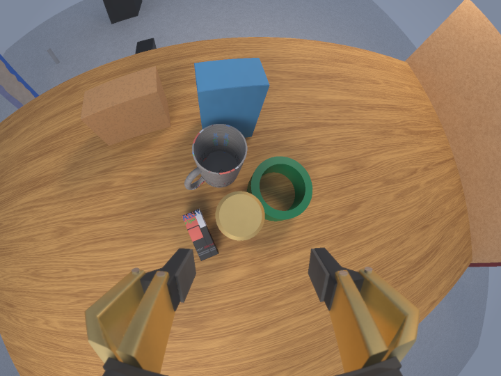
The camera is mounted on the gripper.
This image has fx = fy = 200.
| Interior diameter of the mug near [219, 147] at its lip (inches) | 2.8 in |
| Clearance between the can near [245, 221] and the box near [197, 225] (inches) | 0.6 in |
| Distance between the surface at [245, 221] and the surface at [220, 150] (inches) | 7.2 in |
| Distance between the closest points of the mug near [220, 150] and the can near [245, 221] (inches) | 1.3 in |
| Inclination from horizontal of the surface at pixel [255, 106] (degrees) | 90 deg |
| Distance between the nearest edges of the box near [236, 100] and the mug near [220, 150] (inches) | 0.6 in |
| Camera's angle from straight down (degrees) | 15 deg |
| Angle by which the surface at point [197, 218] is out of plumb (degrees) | 90 deg |
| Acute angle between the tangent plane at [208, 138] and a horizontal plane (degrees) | 88 deg |
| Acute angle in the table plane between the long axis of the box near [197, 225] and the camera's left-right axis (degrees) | 66 deg |
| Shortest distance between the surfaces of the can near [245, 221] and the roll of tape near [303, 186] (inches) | 0.5 in |
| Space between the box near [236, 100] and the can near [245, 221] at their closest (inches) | 4.8 in |
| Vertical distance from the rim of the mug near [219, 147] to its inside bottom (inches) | 3.4 in |
